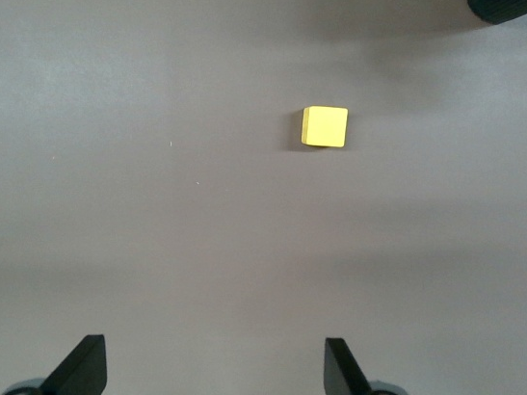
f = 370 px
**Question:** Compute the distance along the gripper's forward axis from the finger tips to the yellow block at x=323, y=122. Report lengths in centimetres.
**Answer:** Around 33.1 cm to go.

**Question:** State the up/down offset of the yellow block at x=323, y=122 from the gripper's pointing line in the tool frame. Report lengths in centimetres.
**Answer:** Estimate: 13.6 cm up.

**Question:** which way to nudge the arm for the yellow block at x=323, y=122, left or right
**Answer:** Right.

